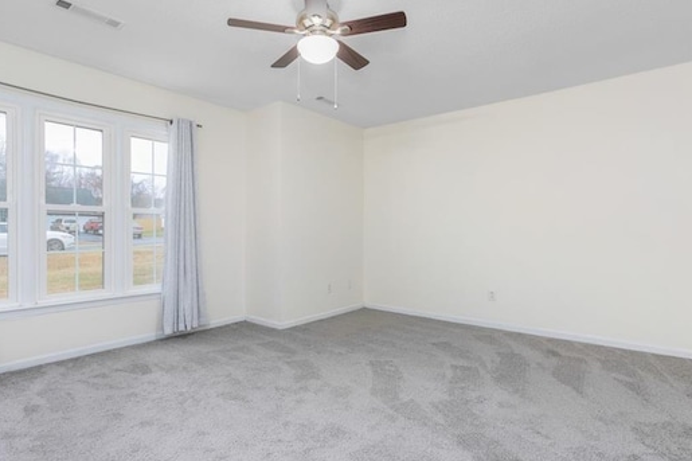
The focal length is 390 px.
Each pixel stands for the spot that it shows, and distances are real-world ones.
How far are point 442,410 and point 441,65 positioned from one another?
2975mm

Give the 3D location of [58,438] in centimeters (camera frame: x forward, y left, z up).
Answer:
(213, 168, -122)

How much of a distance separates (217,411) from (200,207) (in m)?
2.70

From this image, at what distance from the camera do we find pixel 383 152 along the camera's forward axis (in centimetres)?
589

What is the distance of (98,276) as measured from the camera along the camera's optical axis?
3790 mm

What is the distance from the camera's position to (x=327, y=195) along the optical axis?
541 cm

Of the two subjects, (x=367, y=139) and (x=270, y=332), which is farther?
(x=367, y=139)

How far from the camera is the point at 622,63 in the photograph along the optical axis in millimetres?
3739

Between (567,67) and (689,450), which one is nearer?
(689,450)

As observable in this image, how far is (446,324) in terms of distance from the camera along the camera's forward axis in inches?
196

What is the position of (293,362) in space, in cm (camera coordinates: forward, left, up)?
(351, 49, -122)

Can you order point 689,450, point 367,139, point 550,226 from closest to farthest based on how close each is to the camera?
1. point 689,450
2. point 550,226
3. point 367,139

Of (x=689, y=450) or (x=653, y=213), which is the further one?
(x=653, y=213)

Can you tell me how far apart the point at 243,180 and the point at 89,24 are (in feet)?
8.06

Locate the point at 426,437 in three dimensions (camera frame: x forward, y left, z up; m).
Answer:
(2.25, -0.47, -1.22)

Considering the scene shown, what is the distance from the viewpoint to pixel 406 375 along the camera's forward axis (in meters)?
3.22

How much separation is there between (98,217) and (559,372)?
14.9 ft

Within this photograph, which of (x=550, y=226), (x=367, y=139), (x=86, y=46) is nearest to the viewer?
(x=86, y=46)

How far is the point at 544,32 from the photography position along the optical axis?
10.3 ft

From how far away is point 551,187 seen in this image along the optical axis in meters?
4.49

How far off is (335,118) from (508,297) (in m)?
3.28

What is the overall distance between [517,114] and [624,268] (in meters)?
2.02

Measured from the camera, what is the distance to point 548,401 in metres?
2.77
